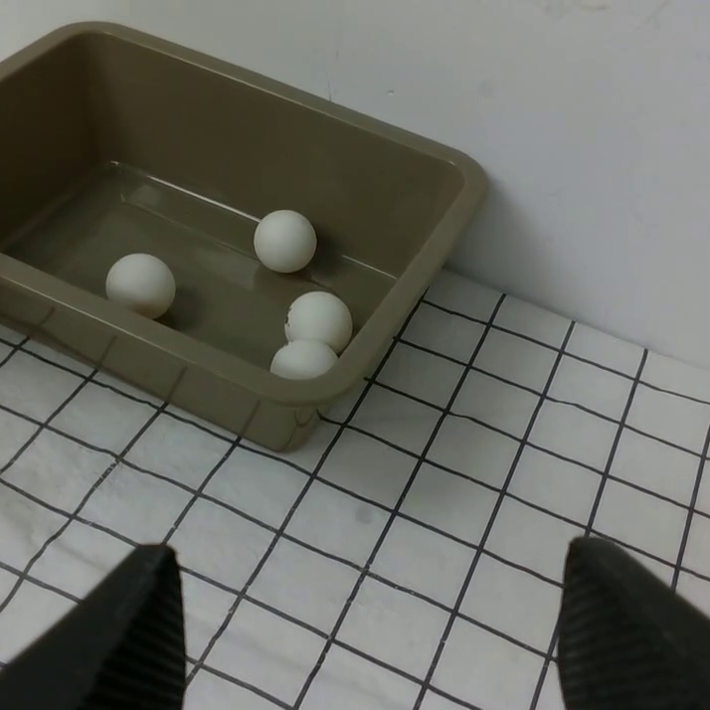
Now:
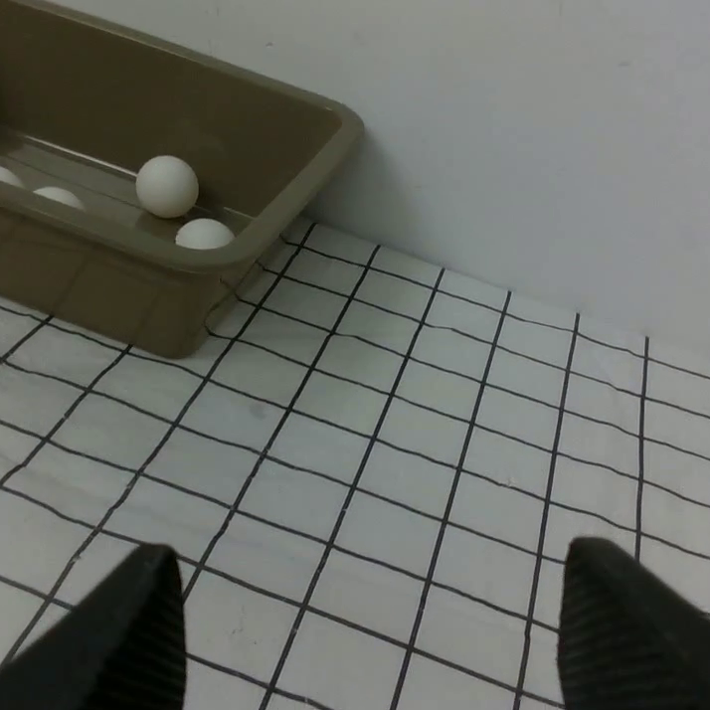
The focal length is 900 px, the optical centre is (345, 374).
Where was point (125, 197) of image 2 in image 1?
[242, 249]
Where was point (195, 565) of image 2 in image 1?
[289, 709]
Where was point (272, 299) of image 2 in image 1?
[387, 371]
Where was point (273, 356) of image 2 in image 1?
[383, 445]
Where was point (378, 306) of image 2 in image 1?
[497, 376]
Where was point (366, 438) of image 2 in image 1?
[472, 548]
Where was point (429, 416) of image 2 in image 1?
[542, 519]
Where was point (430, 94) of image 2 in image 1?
[562, 153]
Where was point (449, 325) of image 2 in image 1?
[574, 399]
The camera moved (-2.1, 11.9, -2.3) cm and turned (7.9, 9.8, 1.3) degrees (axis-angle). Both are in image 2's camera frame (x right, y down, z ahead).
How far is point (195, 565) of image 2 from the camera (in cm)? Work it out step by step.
Same point in image 1: (289, 709)
Lens distortion: small
Corrected for the turn = (289, 709) rotated by (-7.9, -9.8, -1.3) degrees = (132, 874)
Parallax in y = 874 - 565 = 309 px
Pixels from centre = 874 - 374 = 500 px
Depth = (focal length × move down - pixels from centre × move ahead) / parallax = (900 × 11.9 - 500 × (-2.3)) / 309 = (10710 - (-1150)) / 309 = 11860 / 309 = 38.4 cm
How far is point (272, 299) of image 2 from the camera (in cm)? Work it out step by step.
Same point in image 1: (387, 371)
Lens distortion: small
Corrected for the turn = (387, 371) rotated by (-7.9, -9.8, -1.3) degrees = (233, 497)
Parallax in y = 497 - 299 = 198 px
Pixels from centre = 497 - 374 = 123 px
Depth = (focal length × move down - pixels from centre × move ahead) / parallax = (900 × 11.9 - 123 × (-2.3)) / 198 = (10710 - (-282.9)) / 198 = 10992.9 / 198 = 55.5 cm
